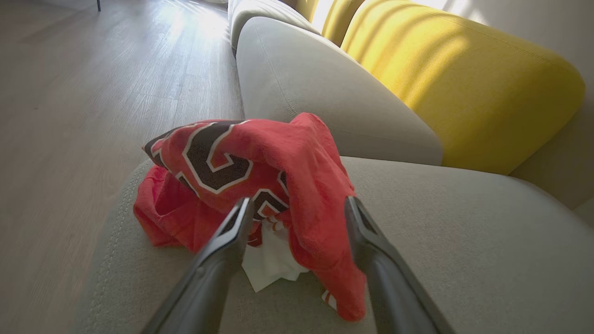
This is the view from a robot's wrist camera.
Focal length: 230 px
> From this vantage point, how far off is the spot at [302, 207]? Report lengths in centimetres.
about 12.4 centimetres
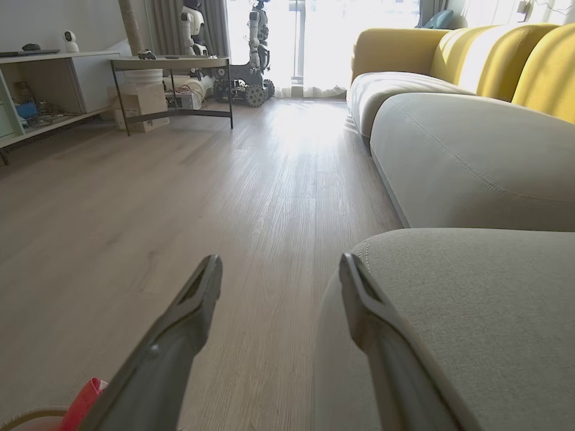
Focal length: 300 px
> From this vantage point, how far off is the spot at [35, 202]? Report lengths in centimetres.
about 117.7 centimetres
